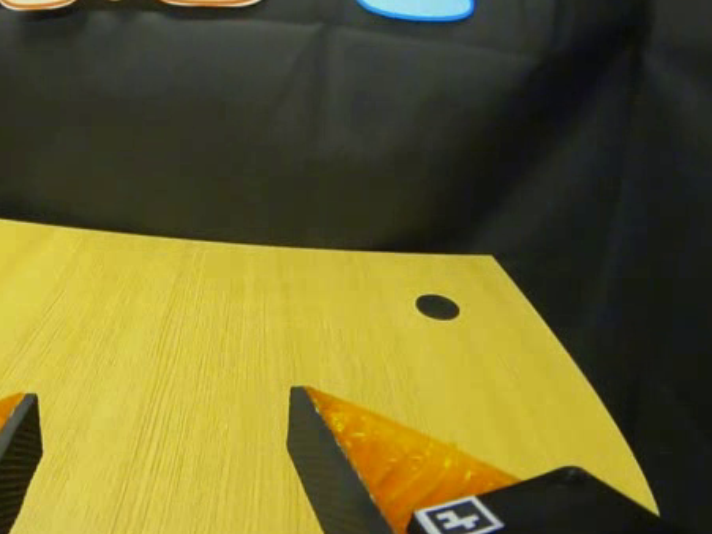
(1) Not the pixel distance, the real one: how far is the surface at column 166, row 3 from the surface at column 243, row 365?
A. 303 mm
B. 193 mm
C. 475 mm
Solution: C
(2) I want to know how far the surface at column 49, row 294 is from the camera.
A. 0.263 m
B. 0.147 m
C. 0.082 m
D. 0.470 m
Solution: D
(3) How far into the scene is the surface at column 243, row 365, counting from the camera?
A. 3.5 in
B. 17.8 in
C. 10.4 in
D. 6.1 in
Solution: B
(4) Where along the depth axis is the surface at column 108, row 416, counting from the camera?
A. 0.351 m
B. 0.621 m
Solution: A
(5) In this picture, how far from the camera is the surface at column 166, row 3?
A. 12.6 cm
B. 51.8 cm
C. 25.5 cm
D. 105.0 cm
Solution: B
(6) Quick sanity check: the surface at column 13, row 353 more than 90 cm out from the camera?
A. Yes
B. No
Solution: B
